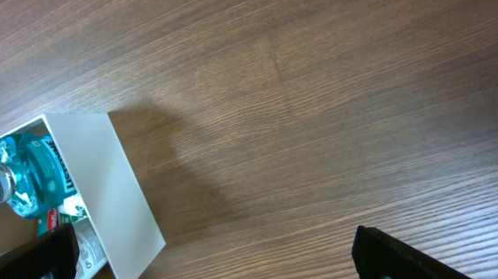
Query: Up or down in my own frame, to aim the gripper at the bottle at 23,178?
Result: down
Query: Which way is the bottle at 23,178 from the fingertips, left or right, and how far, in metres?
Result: 0.165 left
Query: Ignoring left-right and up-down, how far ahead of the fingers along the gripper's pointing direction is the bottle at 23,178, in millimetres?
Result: 125
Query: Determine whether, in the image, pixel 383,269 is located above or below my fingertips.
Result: below
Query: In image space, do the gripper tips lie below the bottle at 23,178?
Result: yes
